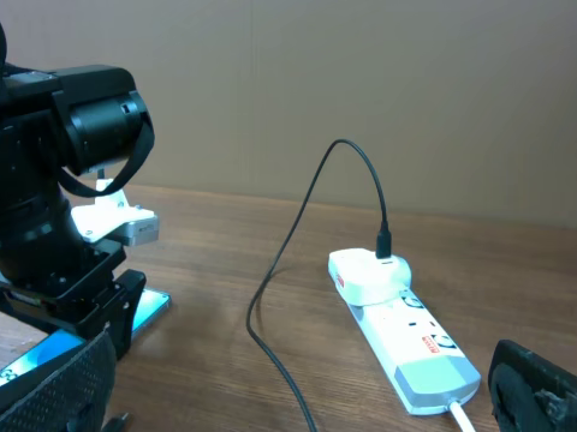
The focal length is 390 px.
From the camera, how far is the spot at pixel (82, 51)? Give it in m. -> 0.638
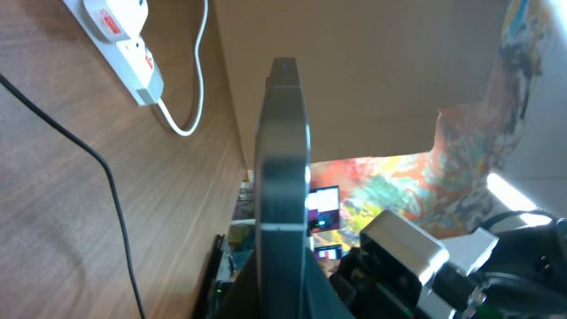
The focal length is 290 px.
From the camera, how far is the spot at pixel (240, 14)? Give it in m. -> 0.767
